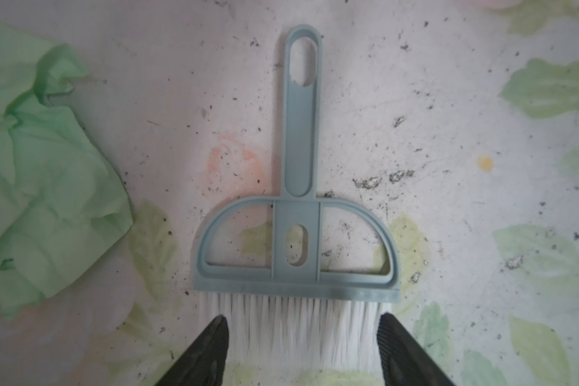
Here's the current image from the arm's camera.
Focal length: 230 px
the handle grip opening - 0.019 metres.
